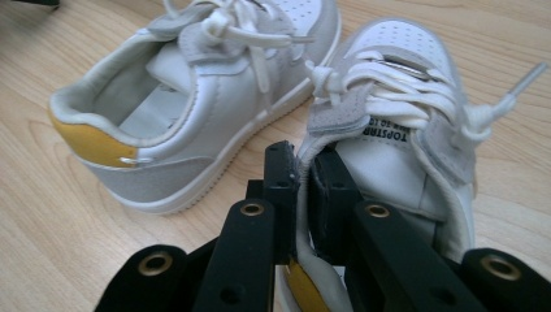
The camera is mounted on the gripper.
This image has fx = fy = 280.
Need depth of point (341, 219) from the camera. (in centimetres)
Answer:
Depth: 7.6 cm.
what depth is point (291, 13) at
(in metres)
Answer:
0.143 m from the camera.
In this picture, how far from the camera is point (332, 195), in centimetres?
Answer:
It's roughly 7.4 cm from the lens.
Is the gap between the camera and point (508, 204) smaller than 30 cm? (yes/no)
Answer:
yes
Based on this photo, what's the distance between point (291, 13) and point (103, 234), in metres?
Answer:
Estimated: 0.153 m.
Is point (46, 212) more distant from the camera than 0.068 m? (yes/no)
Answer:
yes
